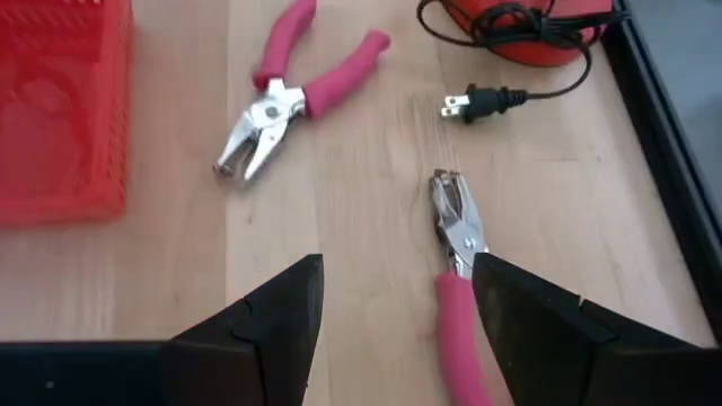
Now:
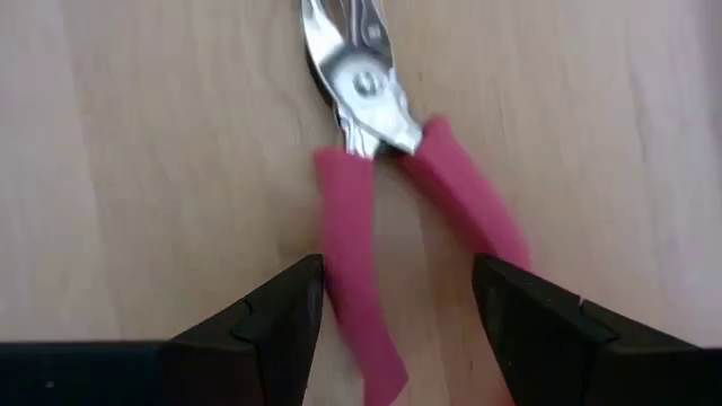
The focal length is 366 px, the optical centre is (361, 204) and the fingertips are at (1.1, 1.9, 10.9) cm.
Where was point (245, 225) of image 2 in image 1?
[398, 320]
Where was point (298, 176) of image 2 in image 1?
[426, 293]
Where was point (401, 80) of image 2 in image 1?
[482, 242]
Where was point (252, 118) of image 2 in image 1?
[404, 259]
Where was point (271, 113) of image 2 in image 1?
[413, 256]
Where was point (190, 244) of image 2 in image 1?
[369, 336]
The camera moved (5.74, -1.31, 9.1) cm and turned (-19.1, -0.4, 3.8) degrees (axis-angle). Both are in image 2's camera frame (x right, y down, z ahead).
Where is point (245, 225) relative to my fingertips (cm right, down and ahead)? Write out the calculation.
Match in image 1: (398, 320)
Lens distortion: small
Without the rotation = (398, 320) rotated by (19.1, 0.4, -3.8) degrees = (402, 192)
Disparity in x = 402 - 245 = 157 px
Pixels from centre = 402 - 361 = 41 px
Depth = (focal length · move right - pixels from centre · move ahead) / disparity = (366 · 5.74 - 41 · 9.1) / 157 = (2100.84 - 373.1) / 157 = 1727.74 / 157 = 11.0 cm
Right of the camera = (x - centre x) · depth / focal length = (245 - 361) · 11.0 / 366 = -3.5 cm
Down from the camera = (y - centre y) · depth / focal length = (225 - 204) · 11.0 / 366 = 0.6 cm
From the fingertips = (right, down, depth) - fingertips = (-3.5, 0.6, 11.0) - (1.1, 1.9, 10.9) = (-4.6, -1.3, 0.1) cm
Is that point where the fingertips would close? maybe
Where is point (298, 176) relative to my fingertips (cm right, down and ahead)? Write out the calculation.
Match in image 1: (426, 293)
Lens distortion: small
Without the rotation = (426, 293) rotated by (19.1, 0.4, -3.8) degrees = (429, 165)
Disparity in x = 429 - 298 = 131 px
Pixels from centre = 429 - 361 = 68 px
Depth = (focal length · move right - pixels from centre · move ahead) / disparity = (366 · 5.74 - 68 · 9.1) / 131 = (2100.84 - 618.8) / 131 = 1482.04 / 131 = 11.3 cm
Right of the camera = (x - centre x) · depth / focal length = (298 - 361) · 11.3 / 366 = -1.9 cm
Down from the camera = (y - centre y) · depth / focal length = (176 - 204) · 11.3 / 366 = -0.9 cm
From the fingertips = (right, down, depth) - fingertips = (-1.9, -0.9, 11.3) - (1.1, 1.9, 10.9) = (-3.0, -2.8, 0.4) cm
Is that point where the fingertips would close? no
